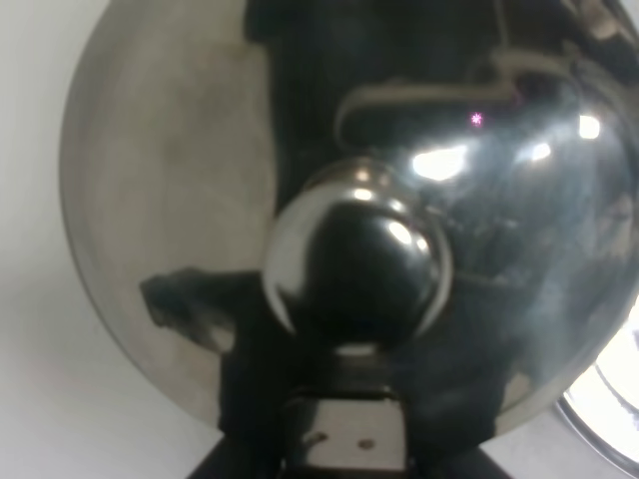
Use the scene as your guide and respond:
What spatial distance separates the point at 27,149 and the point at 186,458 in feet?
0.375

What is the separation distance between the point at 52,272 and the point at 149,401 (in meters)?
0.054

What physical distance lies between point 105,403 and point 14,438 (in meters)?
0.044

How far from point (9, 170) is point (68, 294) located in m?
0.046

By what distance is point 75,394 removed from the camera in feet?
0.692

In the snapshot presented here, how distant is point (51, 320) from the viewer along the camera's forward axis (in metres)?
0.209

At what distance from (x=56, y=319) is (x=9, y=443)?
0.180 feet

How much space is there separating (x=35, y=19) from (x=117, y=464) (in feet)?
0.489

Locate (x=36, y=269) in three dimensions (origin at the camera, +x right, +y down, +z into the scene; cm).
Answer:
(-9.8, 0.9, 20.8)

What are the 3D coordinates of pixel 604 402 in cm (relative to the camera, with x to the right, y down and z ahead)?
(7.3, 4.1, 16.0)

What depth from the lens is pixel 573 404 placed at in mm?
162

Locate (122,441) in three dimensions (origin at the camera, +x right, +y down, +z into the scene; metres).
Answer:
(-0.069, 0.067, 0.208)

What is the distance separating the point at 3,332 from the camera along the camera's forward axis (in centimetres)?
21.6

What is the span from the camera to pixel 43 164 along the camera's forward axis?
0.200 m

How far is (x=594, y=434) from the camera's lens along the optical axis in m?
0.162

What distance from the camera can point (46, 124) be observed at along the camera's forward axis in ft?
0.647

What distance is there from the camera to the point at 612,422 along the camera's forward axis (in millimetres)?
161

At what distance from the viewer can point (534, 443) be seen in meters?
0.167
